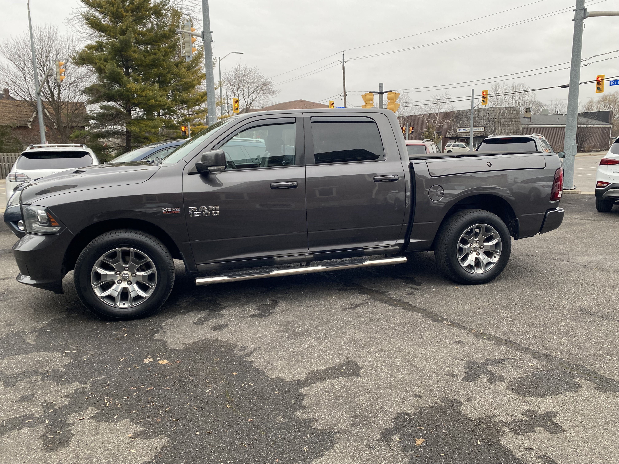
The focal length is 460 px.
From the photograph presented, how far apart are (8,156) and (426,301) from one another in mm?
34820

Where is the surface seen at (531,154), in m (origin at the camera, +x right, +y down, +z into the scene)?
(2.62, -0.91, 5.39)

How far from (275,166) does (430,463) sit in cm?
310

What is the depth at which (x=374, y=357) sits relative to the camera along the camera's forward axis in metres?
3.52

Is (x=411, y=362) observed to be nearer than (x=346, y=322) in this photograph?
Yes

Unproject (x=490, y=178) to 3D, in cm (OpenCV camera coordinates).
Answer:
(207, -62, 521)

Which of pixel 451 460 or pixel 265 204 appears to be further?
pixel 265 204

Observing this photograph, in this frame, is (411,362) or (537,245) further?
(537,245)

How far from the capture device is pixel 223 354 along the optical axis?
3613 mm

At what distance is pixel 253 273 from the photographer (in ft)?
14.9

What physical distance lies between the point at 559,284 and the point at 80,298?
16.9ft

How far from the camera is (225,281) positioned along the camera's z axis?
4430mm

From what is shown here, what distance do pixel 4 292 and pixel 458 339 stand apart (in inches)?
197

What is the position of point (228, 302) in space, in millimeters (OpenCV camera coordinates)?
(-870, 760, 4883)

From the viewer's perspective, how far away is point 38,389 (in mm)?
3109

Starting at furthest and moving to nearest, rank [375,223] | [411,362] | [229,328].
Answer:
1. [375,223]
2. [229,328]
3. [411,362]

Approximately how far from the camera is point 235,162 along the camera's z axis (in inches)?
179

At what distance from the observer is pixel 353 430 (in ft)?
8.59

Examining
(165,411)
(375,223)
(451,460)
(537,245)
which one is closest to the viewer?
(451,460)

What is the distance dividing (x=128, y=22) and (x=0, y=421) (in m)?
28.3

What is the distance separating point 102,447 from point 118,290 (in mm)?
2023

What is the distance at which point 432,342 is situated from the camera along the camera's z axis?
3752 millimetres

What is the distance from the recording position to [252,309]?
15.3 feet
